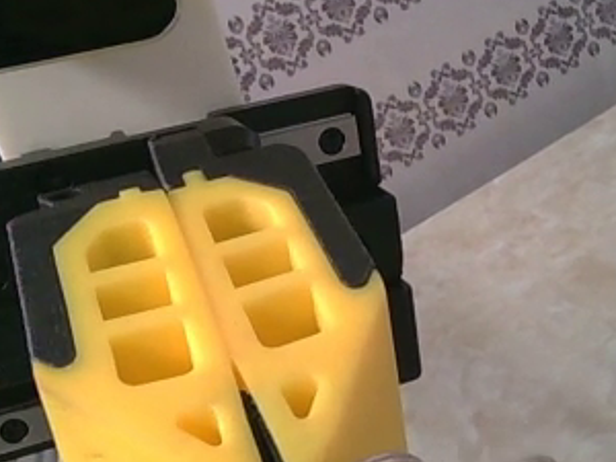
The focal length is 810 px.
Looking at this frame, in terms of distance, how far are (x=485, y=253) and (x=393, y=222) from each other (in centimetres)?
48.2

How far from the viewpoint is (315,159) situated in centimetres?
17.5

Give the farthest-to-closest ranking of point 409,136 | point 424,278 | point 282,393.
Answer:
point 409,136 > point 424,278 > point 282,393

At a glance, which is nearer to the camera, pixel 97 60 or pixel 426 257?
pixel 97 60

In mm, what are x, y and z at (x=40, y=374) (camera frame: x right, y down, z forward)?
(-35, 19, 105)

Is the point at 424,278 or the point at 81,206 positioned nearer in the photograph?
the point at 81,206

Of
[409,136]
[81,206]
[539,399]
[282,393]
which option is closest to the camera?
[282,393]

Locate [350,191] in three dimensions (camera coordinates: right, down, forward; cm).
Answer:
(0.9, -0.8, 18.0)

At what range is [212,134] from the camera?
151mm

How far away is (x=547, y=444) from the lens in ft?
1.44

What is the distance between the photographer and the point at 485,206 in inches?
28.23

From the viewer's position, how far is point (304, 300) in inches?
4.60

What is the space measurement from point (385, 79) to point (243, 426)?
2.252ft

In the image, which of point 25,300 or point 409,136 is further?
point 409,136

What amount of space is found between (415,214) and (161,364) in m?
0.71

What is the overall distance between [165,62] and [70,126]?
0.02 metres

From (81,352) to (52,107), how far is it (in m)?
0.06

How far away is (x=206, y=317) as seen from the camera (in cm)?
11.2

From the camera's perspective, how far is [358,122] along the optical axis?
0.580ft

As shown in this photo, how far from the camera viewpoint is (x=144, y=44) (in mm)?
151

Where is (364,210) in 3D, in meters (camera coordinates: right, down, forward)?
(0.012, -0.004, 0.178)

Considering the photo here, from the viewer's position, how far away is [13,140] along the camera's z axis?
0.15 metres

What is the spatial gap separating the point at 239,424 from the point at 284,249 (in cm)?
3.4
